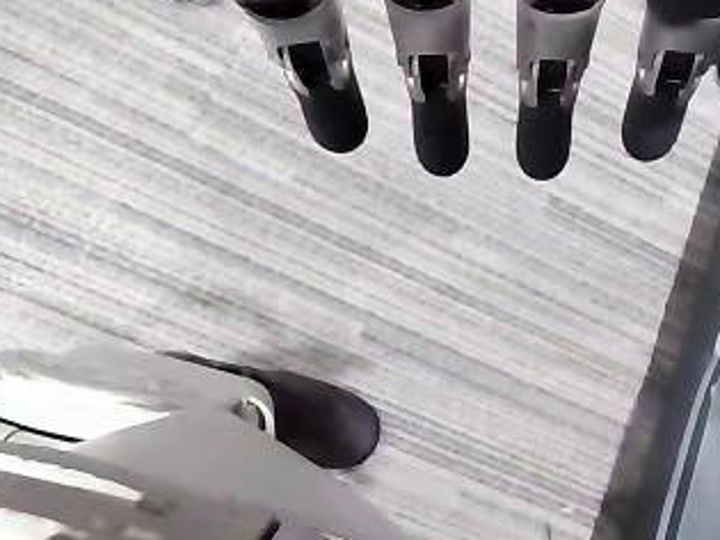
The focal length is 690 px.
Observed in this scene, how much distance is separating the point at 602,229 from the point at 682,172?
4.55 inches

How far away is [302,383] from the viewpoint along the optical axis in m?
0.585

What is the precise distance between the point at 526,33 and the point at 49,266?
20.49 inches

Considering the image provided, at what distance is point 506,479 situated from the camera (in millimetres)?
576

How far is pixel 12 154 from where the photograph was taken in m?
0.613

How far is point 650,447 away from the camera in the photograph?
0.586 m

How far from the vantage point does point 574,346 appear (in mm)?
611

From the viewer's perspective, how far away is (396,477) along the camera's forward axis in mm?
572

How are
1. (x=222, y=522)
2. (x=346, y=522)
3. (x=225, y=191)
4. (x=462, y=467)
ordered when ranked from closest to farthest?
(x=222, y=522) → (x=346, y=522) → (x=462, y=467) → (x=225, y=191)

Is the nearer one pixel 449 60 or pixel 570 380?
pixel 449 60

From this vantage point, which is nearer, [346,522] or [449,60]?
[449,60]

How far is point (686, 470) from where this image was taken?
18.13 inches

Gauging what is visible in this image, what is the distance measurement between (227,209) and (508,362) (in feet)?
0.877

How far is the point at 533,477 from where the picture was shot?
1.897 ft

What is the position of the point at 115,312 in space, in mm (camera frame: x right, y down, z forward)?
(-180, 34, 589)

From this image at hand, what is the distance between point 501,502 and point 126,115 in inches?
17.27

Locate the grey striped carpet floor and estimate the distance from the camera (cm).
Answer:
(44,195), 60.7 cm

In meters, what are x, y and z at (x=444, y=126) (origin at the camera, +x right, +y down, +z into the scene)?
(0.021, -0.035, 0.173)
